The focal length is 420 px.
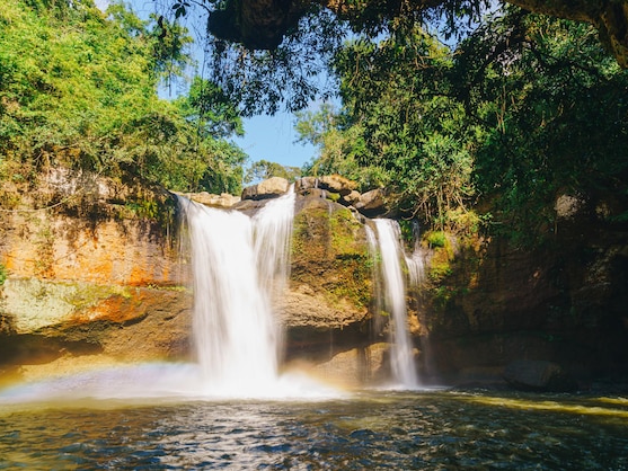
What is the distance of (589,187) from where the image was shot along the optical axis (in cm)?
1081

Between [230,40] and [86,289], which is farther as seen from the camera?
[86,289]

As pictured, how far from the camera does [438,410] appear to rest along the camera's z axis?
22.5 ft

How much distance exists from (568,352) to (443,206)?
6.22m

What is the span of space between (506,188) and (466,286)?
5304 millimetres

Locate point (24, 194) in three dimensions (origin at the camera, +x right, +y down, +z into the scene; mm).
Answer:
(-6840, -971, 9970)

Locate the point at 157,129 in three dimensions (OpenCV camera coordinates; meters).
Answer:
(-4.48, -3.05, 12.01)

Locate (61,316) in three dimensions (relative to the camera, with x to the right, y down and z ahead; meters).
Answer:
(-5.77, 1.85, 9.64)

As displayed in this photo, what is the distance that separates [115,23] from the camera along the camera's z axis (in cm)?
2089

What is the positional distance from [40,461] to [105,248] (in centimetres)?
770

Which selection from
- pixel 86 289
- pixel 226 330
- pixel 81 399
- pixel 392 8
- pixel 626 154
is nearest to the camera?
pixel 392 8

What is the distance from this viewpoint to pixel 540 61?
5017 millimetres

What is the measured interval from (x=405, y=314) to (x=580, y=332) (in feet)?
18.4

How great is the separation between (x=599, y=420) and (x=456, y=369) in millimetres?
7988

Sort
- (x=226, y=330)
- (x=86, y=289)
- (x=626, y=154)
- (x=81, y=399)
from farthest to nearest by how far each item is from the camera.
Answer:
(x=226, y=330), (x=86, y=289), (x=81, y=399), (x=626, y=154)

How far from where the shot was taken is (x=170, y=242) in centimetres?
1193

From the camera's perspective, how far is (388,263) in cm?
1365

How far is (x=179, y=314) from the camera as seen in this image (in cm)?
1153

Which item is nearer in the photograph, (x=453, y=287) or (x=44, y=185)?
(x=44, y=185)

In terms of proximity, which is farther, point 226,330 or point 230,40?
point 226,330

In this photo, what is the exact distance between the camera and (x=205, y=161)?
20.3m

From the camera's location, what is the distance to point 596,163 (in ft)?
23.8

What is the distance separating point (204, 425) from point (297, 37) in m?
6.21
